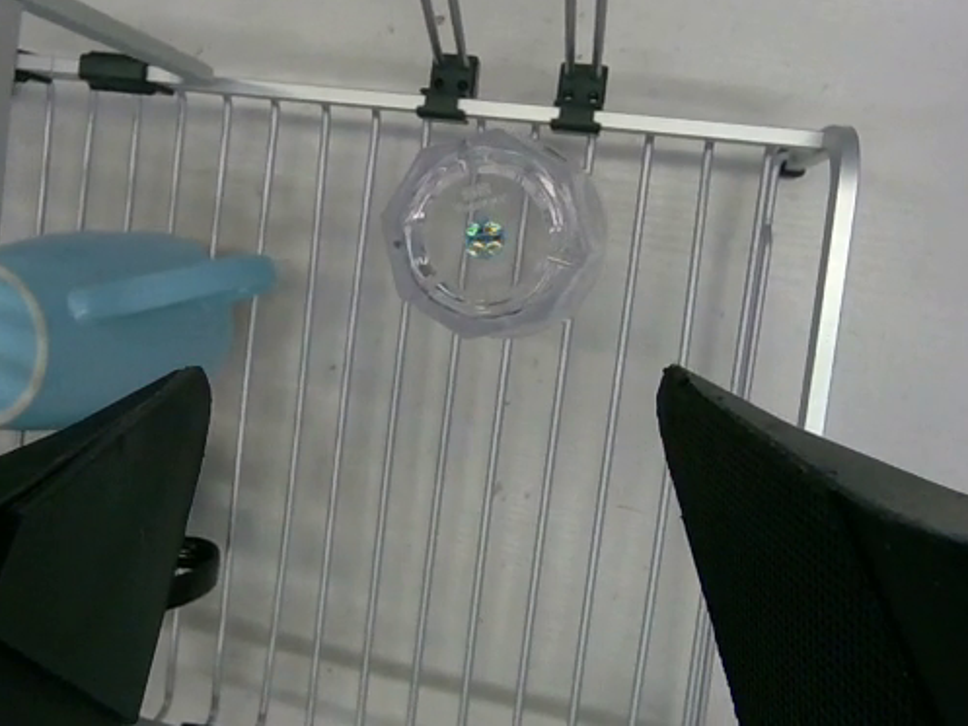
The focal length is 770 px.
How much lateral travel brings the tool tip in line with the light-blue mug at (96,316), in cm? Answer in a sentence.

Compared with the fingertips, the light-blue mug at (96,316) sits off to the side by 11.7 cm to the left.

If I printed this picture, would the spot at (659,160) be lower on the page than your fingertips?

No.

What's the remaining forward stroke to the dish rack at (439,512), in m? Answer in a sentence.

The fingertips would come level with the dish rack at (439,512) after a forward move of 0.071 m.

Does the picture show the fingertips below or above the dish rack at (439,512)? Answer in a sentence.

The fingertips appear above the dish rack at (439,512) in the picture.

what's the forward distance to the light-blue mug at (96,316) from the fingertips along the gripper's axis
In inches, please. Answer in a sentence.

The light-blue mug at (96,316) lies ahead of the gripper tips, along the gripper axis, by 3.0 in.

